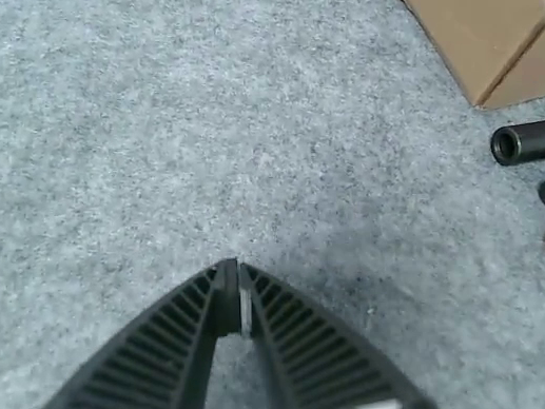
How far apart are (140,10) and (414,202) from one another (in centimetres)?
16.5

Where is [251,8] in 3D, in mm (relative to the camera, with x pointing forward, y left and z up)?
(250, 11, 104)

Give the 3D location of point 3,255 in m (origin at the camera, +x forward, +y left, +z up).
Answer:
(0.177, 0.100, -0.019)

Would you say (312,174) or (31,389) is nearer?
(31,389)

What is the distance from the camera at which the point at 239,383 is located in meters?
0.17

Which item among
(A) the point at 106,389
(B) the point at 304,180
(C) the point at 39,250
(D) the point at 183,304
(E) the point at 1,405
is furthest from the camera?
(B) the point at 304,180

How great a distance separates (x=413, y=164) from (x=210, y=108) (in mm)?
97

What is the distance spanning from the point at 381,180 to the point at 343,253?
0.04 metres

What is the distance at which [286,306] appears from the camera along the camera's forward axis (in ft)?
0.36

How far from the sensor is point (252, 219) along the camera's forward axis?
7.71 inches

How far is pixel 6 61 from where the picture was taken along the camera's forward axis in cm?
21.5

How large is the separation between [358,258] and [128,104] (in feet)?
0.40

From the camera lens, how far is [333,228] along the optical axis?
0.20 metres

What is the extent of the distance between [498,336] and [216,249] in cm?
11.4

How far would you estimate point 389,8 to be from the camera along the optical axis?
263 mm

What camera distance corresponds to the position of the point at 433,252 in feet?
0.66

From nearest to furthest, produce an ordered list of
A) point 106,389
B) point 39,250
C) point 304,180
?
point 106,389
point 39,250
point 304,180

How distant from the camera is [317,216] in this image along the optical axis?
200mm

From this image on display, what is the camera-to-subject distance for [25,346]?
16.4cm

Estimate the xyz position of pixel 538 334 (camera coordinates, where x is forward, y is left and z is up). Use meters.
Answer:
(0.190, -0.104, -0.051)

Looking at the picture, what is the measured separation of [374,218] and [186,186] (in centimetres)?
8.1

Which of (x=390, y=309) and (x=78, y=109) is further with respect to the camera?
(x=78, y=109)

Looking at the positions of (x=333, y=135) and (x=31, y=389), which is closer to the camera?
(x=31, y=389)
